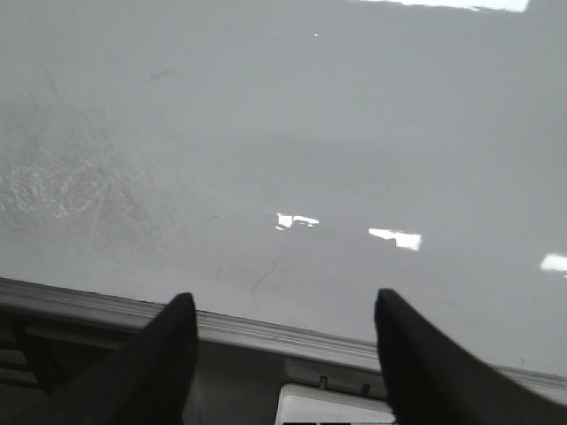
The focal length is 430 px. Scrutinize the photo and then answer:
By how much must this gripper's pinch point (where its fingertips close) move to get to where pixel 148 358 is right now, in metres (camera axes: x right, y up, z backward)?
(-0.028, 0.001, 0.030)

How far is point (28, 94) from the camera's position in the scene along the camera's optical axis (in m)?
0.318

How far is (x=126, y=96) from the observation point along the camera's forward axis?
309 mm

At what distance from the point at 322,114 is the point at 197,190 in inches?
4.03

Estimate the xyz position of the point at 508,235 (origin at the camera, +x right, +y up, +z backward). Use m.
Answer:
(0.142, -0.020, -0.281)

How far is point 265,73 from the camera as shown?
0.971ft

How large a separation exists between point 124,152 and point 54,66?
80 mm

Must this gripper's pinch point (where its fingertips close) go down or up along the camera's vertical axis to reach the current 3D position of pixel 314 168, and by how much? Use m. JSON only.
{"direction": "up", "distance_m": 0.055}

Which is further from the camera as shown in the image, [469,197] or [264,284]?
[264,284]

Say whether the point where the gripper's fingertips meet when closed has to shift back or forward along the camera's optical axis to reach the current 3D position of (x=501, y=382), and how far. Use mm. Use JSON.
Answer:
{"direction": "back", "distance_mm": 43}

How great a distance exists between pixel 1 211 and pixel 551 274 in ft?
1.264

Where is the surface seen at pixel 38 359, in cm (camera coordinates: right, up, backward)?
(-26.5, -16.7, -46.7)

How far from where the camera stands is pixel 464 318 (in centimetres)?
28.7

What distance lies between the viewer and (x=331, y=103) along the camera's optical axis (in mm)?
291

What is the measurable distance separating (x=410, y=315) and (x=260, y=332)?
216mm

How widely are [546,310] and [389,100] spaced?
168mm

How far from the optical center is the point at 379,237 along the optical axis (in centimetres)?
29.2

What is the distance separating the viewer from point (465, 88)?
27.9 centimetres

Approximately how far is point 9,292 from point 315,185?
239 mm

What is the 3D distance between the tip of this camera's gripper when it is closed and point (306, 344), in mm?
193

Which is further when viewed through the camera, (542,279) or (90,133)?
(90,133)

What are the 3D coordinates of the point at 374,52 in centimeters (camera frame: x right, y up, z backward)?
(5.7, 9.9, -28.5)

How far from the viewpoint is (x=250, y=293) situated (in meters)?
0.305

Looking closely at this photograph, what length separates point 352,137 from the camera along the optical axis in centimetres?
29.1

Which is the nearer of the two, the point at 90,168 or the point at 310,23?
the point at 310,23
